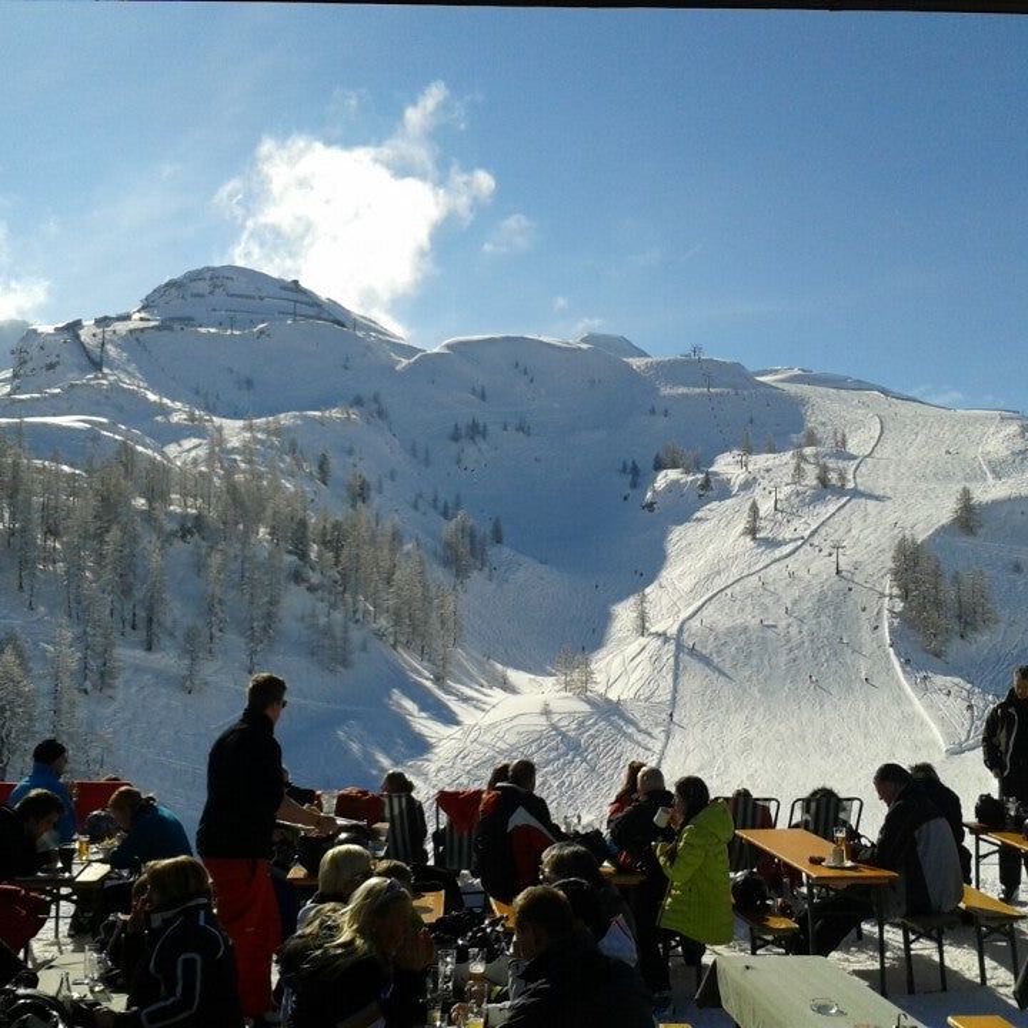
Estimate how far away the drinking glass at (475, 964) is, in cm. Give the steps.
Endpoints: (476, 949), (476, 980)
Physical span ≈ 22.0 cm
Apparent span = 980 − 949 = 31 px
Focal length ≈ 950 px
Distance = focal length × physical span ÷ apparent span = 950 × 22.0 ÷ 31 = 674.2 cm
